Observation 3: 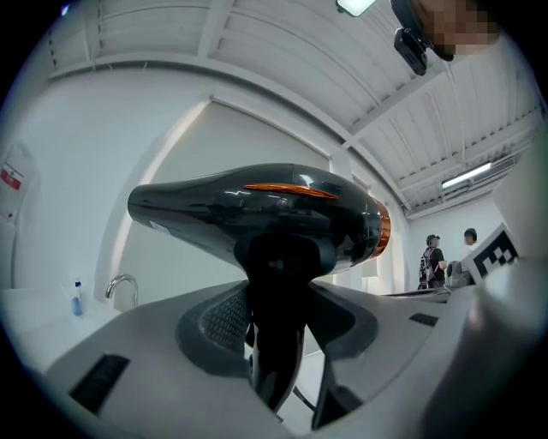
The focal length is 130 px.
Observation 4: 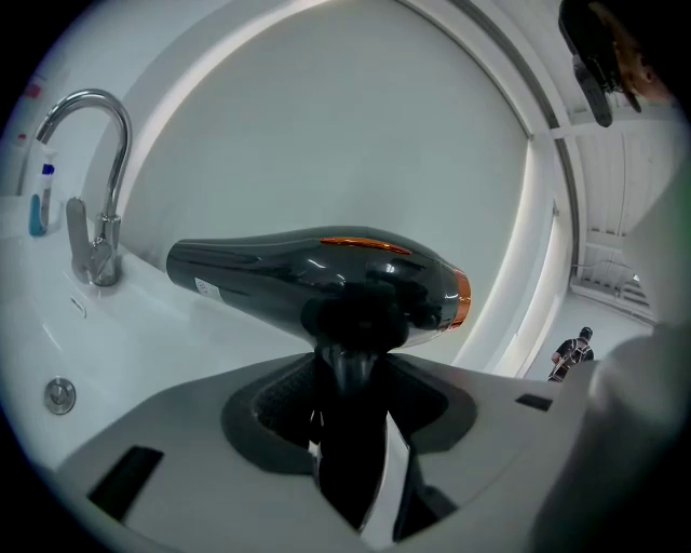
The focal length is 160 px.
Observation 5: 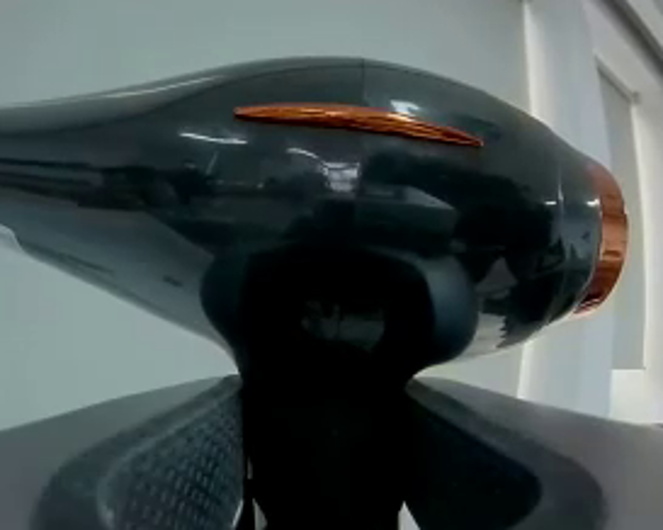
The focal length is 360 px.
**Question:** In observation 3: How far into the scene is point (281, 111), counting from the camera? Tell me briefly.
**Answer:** I'd estimate 104 centimeters.

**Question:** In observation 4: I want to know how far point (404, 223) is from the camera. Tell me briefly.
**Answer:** Its depth is about 45 centimeters.

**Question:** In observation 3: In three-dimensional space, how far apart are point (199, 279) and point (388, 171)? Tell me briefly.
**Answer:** About 294 centimeters apart.

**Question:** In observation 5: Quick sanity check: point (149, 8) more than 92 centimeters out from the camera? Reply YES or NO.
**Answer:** NO

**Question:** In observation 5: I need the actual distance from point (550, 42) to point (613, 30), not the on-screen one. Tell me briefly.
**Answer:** Around 55 centimeters.

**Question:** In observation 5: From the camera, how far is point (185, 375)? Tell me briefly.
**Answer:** 57 centimeters.

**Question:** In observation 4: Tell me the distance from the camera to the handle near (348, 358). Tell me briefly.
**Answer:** It's about 8 centimeters away.

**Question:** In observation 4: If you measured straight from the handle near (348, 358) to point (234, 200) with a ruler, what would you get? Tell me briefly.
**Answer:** It comes to 41 centimeters.

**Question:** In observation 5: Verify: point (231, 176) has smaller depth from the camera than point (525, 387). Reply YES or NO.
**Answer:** YES

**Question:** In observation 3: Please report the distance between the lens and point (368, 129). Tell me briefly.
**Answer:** About 117 centimeters from the camera.

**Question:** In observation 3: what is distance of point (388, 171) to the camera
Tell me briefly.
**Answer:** Looks like 179 centimeters.

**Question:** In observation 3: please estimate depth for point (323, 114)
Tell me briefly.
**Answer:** About 110 centimeters from the camera.

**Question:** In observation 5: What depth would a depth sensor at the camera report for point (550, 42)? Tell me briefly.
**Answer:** That's 107 centimeters.

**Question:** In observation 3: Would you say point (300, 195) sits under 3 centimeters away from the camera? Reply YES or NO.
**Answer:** NO

